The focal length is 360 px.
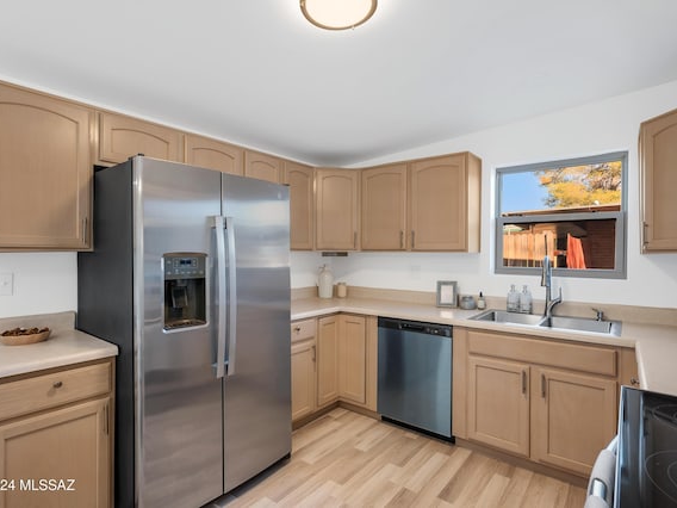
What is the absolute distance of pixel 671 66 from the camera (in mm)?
1854

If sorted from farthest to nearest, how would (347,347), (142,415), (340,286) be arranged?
(340,286) → (347,347) → (142,415)

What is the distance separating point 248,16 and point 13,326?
2043 millimetres

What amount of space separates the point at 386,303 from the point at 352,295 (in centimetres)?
57

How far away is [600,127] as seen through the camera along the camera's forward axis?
2307mm

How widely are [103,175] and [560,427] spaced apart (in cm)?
291

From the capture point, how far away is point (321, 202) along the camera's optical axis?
10.9ft

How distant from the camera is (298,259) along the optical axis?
3.55 metres

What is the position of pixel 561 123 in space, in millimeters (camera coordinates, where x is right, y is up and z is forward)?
(1599, 932, 2469)

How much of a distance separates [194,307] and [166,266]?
28 cm

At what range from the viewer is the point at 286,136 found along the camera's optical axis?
294 centimetres

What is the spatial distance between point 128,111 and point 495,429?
3.17 meters

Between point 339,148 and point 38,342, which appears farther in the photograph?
point 339,148

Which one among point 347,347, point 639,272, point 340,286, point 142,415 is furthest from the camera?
point 340,286

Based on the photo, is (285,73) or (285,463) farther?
(285,463)

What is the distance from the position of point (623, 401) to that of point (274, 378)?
176 cm

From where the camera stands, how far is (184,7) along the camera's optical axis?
1457 mm

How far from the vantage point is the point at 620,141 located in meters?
2.24

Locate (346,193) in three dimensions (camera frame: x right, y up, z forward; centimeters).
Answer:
(8, 57, 334)

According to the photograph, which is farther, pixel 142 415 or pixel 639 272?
pixel 639 272

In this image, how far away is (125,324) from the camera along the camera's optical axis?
1.73 meters

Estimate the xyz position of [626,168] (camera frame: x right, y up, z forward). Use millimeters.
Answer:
(1910, 565, 2271)

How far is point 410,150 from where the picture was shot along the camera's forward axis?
3.28 metres
